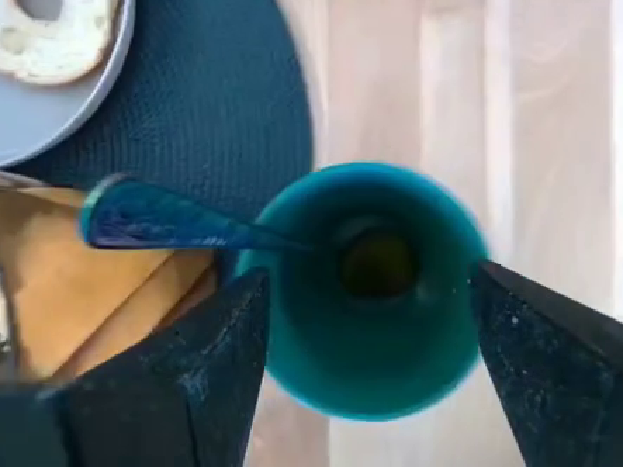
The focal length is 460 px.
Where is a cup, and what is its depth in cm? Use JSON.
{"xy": [371, 346], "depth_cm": 17.3}
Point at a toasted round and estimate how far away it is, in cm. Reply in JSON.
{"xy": [47, 52], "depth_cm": 24.8}
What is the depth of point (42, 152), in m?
0.262
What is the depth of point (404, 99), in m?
0.240
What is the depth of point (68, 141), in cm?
26.1
